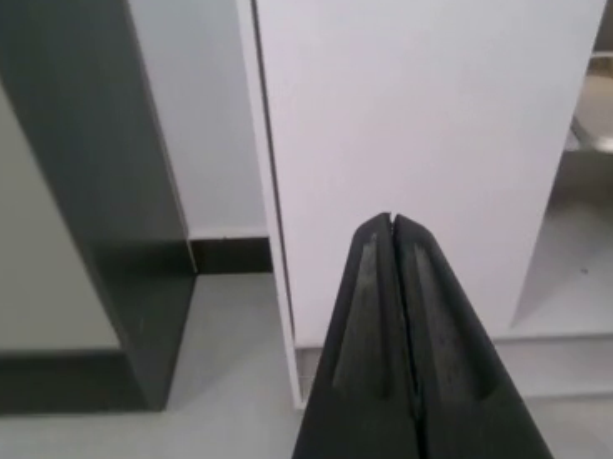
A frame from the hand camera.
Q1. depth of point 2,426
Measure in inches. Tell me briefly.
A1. From where the picture was taken, point 2,426 is about 27.2 in away.

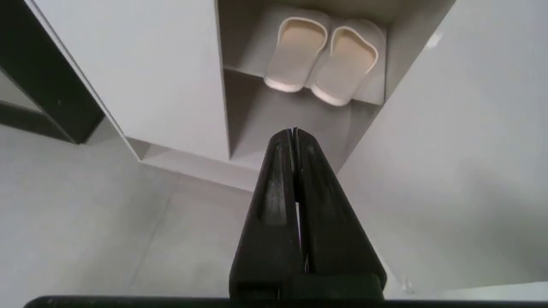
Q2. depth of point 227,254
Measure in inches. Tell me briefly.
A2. From where the picture was taken, point 227,254 is about 27.7 in away.

